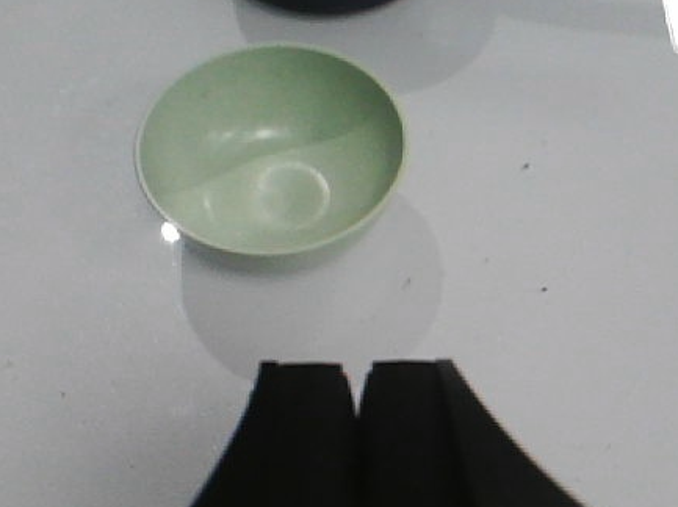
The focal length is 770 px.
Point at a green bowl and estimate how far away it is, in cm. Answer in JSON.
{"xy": [270, 152], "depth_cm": 45.6}
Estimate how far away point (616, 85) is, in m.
0.484
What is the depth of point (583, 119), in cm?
46.9
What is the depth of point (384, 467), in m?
0.092
